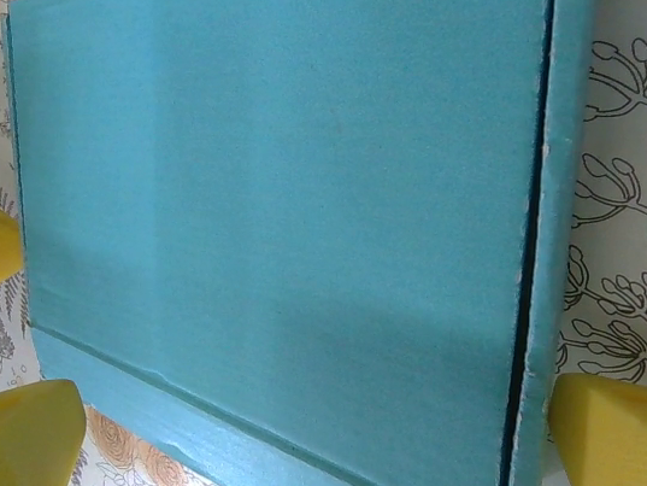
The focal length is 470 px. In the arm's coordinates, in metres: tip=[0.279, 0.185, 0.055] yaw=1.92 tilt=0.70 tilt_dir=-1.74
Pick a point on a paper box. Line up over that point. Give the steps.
Paper box: at (298, 141)
Where the gripper would land: (351, 375)
Error right in the picture: about -0.013 m
Error up in the picture: about 0.052 m
Picture right, in the arm's axes = (cos(yaw), sin(yaw)) = (cos(1.92), sin(1.92)) = (-0.342, 0.940)
Picture up, in the arm's axes = (-sin(yaw), cos(yaw)) = (-0.940, -0.342)
Move = error right * picture right + error up * picture up = -0.013 * (-0.342, 0.940) + 0.052 * (-0.940, -0.342) = (-0.044, -0.030) m
Goal = tip + move = (0.279, 0.185) + (-0.044, -0.030) = (0.235, 0.155) m
Length of the move = sqrt((-0.044)^2 + (-0.030)^2) = 0.053 m
Lined up before moving (within 0.02 m)? 0.053 >= 0.02, so no
